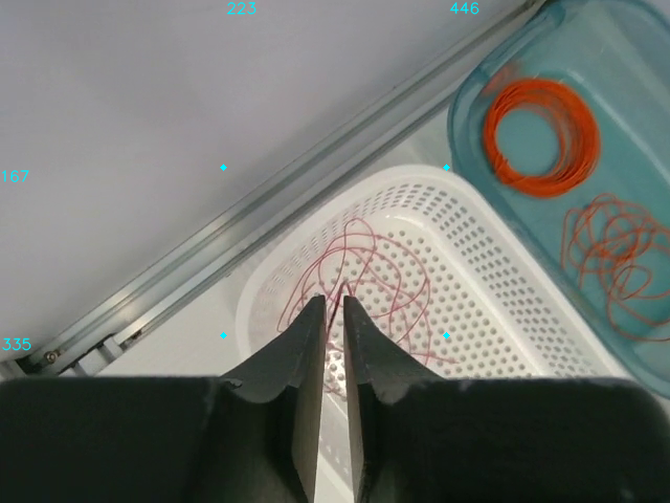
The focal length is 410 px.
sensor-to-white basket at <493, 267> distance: 384 millimeters
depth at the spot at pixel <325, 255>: 410 millimeters
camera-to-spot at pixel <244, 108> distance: 283 millimeters
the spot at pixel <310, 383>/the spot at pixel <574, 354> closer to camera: The spot at pixel <310, 383>
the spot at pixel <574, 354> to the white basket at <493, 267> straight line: 107 millimeters
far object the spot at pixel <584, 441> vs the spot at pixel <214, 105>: The spot at pixel <214, 105>
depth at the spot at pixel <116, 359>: 408 millimeters
